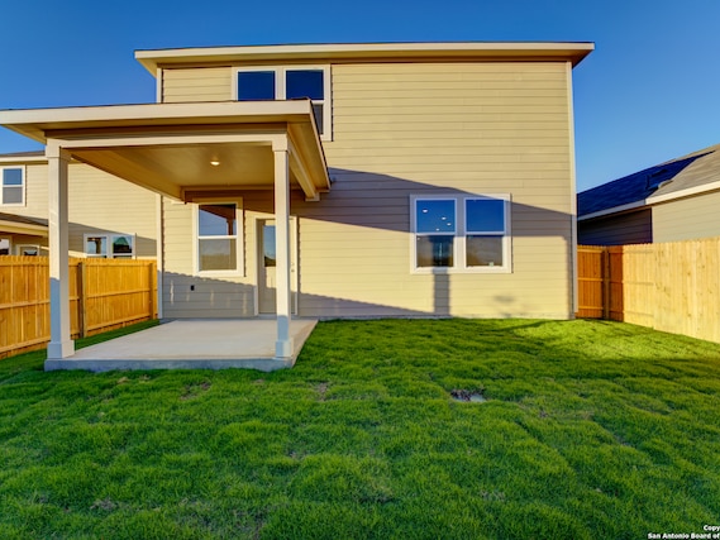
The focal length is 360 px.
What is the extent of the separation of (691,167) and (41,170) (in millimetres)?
19389

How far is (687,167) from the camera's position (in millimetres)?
9662

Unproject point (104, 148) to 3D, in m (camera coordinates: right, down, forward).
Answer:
(-3.12, -1.48, 4.33)

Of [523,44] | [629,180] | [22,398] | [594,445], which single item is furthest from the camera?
[629,180]

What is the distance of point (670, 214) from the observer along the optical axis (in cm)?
853

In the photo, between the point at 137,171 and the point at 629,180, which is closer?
the point at 137,171

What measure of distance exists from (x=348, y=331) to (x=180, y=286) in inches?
151

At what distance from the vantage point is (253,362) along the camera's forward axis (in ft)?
13.4

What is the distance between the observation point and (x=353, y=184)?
7.39m

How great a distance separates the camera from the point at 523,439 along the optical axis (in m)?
2.48

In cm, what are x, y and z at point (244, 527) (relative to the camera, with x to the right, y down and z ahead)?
(-54, 120, 167)

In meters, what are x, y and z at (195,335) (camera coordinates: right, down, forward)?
(-2.57, 1.03, 5.55)

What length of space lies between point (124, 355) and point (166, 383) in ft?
3.79

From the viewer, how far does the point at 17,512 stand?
173cm

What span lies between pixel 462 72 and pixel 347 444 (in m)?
7.59

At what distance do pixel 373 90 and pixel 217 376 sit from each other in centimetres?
628

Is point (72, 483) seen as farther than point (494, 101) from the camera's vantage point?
No

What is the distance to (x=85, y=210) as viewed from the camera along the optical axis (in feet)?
37.9

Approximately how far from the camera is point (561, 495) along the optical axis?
1.91 meters

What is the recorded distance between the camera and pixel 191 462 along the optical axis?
2.17 metres

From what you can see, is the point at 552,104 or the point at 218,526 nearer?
the point at 218,526

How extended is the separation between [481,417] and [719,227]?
26.2ft

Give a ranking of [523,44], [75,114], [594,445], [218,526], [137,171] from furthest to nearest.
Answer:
[523,44]
[137,171]
[75,114]
[594,445]
[218,526]
